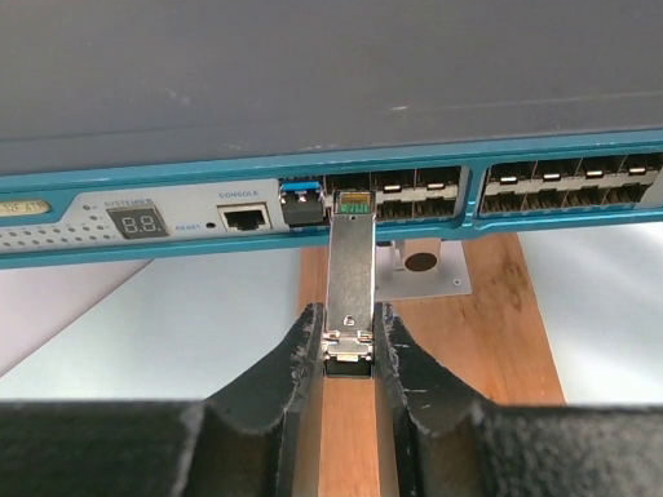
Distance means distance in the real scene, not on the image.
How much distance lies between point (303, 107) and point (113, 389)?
38.3 cm

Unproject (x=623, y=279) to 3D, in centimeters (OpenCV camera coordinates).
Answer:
(28.0, 3.0, 46.7)

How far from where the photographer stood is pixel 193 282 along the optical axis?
518 mm

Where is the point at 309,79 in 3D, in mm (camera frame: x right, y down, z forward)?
(-7, -59, 176)

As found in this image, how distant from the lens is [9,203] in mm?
162

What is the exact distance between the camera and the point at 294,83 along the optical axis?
175 mm

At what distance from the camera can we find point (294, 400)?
8.0 cm

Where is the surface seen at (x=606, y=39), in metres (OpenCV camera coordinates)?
(0.099, -0.075, 0.177)

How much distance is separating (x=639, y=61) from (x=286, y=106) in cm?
12.2

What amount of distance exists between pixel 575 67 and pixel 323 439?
1.071 ft

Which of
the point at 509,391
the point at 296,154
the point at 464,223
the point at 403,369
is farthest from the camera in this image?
the point at 509,391

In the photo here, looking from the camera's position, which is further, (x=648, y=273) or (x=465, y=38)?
(x=648, y=273)

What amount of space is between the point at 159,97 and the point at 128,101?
11 millimetres

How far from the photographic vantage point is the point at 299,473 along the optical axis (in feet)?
0.227

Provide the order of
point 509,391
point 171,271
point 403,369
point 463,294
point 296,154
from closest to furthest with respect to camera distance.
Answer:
1. point 403,369
2. point 296,154
3. point 509,391
4. point 463,294
5. point 171,271

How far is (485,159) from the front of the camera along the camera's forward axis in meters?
0.152

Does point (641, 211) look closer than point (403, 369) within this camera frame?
No

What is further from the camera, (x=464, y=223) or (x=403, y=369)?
(x=464, y=223)

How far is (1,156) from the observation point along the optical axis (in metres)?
0.166

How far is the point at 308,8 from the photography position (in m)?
0.206

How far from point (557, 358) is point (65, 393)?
1.430 feet

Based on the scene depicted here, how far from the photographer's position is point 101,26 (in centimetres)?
21.0

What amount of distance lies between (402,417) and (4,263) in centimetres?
17.9
